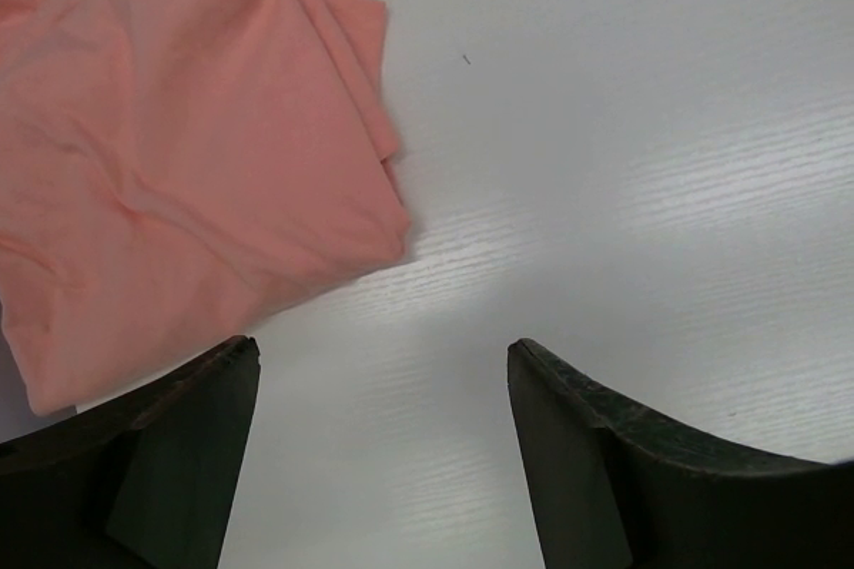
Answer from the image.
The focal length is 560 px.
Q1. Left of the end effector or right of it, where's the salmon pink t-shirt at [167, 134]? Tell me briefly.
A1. To center on the salmon pink t-shirt at [167, 134], the arm must translate left.

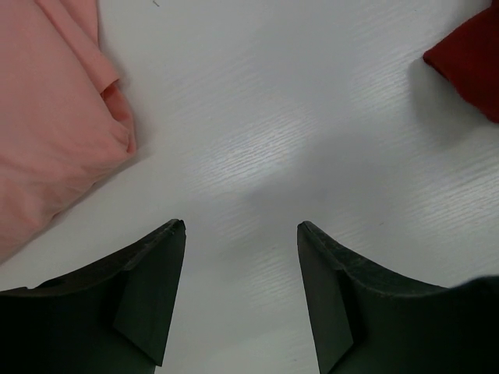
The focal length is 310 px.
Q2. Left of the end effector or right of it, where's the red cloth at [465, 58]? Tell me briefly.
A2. To center on the red cloth at [465, 58], the arm must translate right.

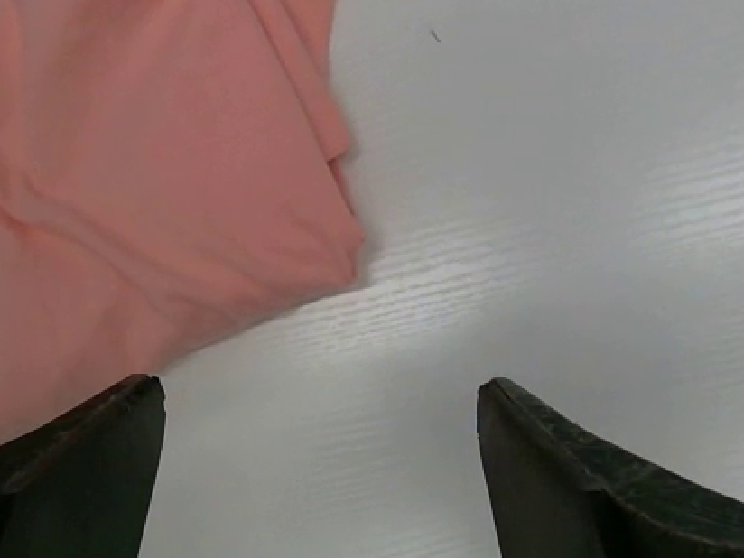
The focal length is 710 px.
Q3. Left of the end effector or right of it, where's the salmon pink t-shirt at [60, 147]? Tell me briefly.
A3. To center on the salmon pink t-shirt at [60, 147], the arm must translate left.

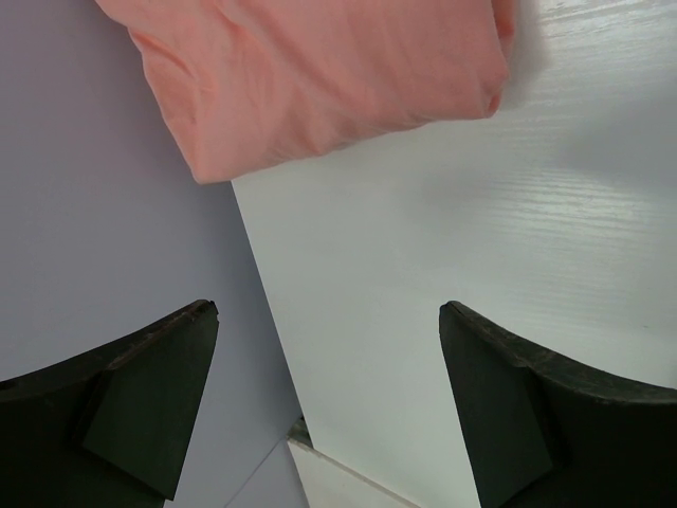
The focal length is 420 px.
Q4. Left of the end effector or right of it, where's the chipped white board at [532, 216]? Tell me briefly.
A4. To center on the chipped white board at [532, 216], the arm must translate right.

